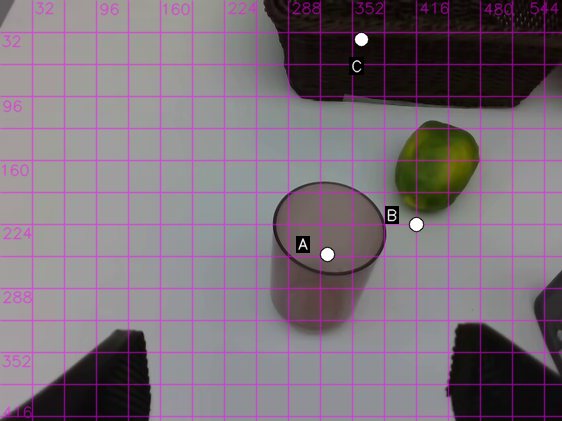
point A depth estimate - 0.39 m
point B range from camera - 0.46 m
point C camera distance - 0.46 m
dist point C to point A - 0.20 m
